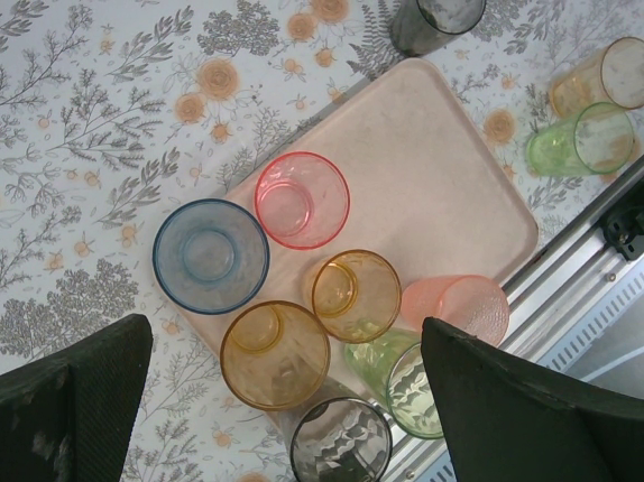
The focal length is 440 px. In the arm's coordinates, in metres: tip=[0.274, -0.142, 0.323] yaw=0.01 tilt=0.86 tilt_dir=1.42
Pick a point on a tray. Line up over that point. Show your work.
Tray: at (432, 189)
Spot straight below the gripper: (244, 290)
Error right in the image: about 0.222 m
Error up in the image: about 0.101 m
Image right, in the arm's axes = (cos(yaw), sin(yaw)) = (cos(0.01), sin(0.01)) = (1.000, 0.010)
Image up, in the arm's axes = (-sin(yaw), cos(yaw)) = (-0.010, 1.000)
Move = error right * image right + error up * image up = 0.222 * (1.000, 0.010) + 0.101 * (-0.010, 1.000) = (0.221, 0.103) m
Target = tip + move = (0.274, -0.142) + (0.221, 0.103) = (0.495, -0.039) m
Distance to move = sqrt(0.221^2 + 0.103^2) = 0.244 m
Lined up to begin with (within 0.02 m)? 0.244 >= 0.02, so no
